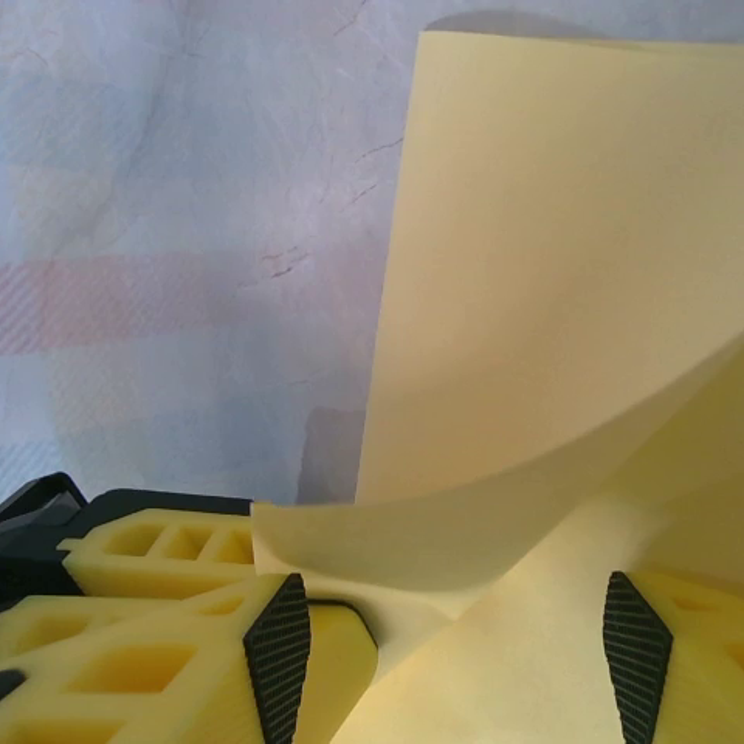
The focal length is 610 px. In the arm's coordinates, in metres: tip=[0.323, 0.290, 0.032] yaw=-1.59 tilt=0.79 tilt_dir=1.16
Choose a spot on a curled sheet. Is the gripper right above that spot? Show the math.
Curled sheet: at (664, 349)
Where the gripper would land: (536, 555)
Offset right in the picture ≈ 0.021 m
Offset up in the picture ≈ 0.038 m
Picture right, in the arm's axes = (cos(yaw), sin(yaw)) = (cos(-1.59), sin(-1.59)) = (-0.019, -1.000)
Picture up, in the arm's axes = (-sin(yaw), cos(yaw)) = (1.000, -0.019)
Move = offset right × picture right + offset up × picture up = 0.021 × (-0.019, -1.000) + 0.038 × (1.000, -0.019) = (0.038, -0.022) m
Target = tip + move = (0.323, 0.290) + (0.038, -0.022) = (0.361, 0.268) m
Length of the move = √(0.038² + (-0.022)²) = 0.044 m
Lined up (within 0.02 m)? 0.044 ≥ 0.02, so no
